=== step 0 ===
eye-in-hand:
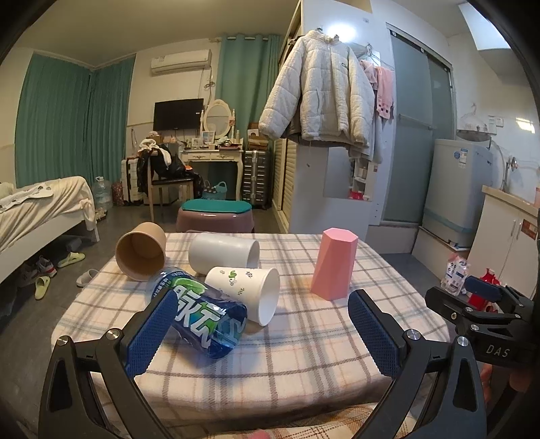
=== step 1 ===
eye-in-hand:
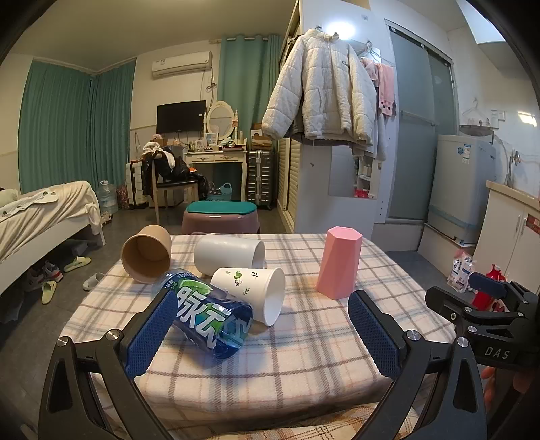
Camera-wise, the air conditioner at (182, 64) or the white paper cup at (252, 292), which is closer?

The white paper cup.

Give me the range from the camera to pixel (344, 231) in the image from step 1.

29.4 cm.

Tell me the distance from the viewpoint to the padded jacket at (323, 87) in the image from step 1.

92.5 cm.

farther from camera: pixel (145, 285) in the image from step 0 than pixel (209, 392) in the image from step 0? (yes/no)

Yes.

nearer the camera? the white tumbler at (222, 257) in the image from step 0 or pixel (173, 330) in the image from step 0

Pixel (173, 330) in the image from step 0.

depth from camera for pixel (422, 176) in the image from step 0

133.3 cm.

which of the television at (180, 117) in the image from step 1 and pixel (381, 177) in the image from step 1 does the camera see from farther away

The television at (180, 117) in the image from step 1.

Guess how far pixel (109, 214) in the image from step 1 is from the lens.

204.0 cm.

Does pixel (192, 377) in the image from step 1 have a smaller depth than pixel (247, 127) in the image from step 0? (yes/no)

Yes.

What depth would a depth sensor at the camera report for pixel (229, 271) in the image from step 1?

26.4 cm.

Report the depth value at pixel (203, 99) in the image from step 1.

236.8 cm.

